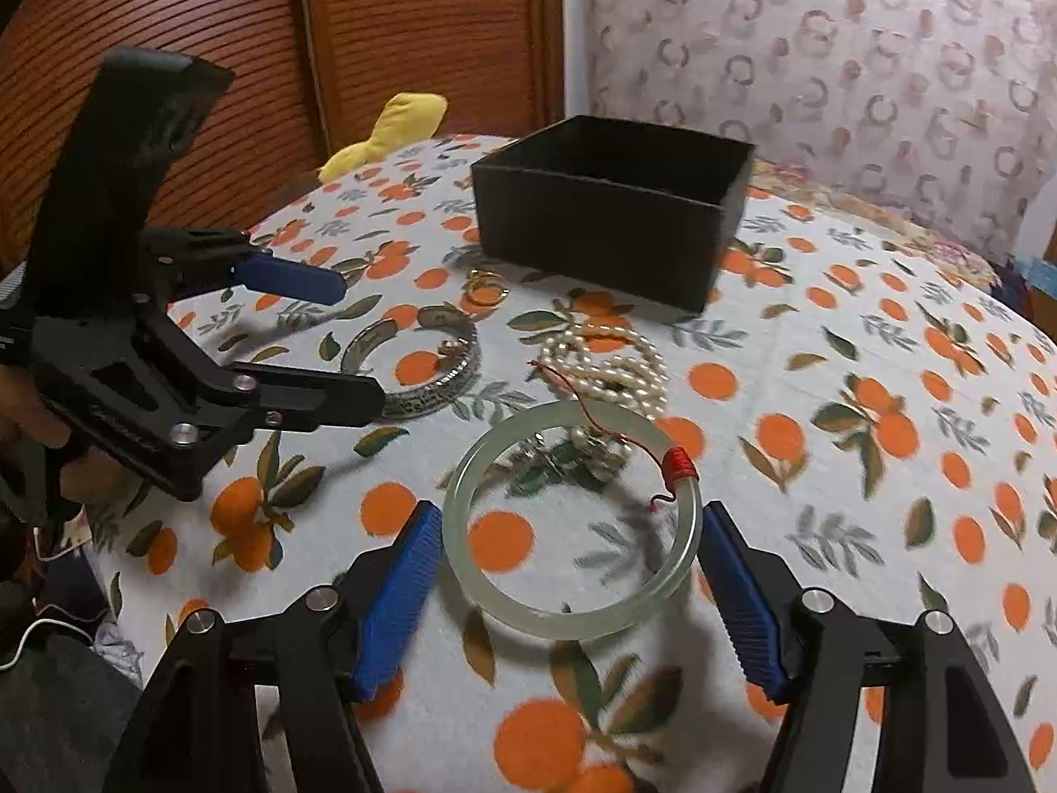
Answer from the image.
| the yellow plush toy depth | 0.539 m |
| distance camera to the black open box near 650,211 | 0.180 m |
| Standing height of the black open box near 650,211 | 0.057 m |
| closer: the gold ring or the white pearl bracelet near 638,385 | the white pearl bracelet |
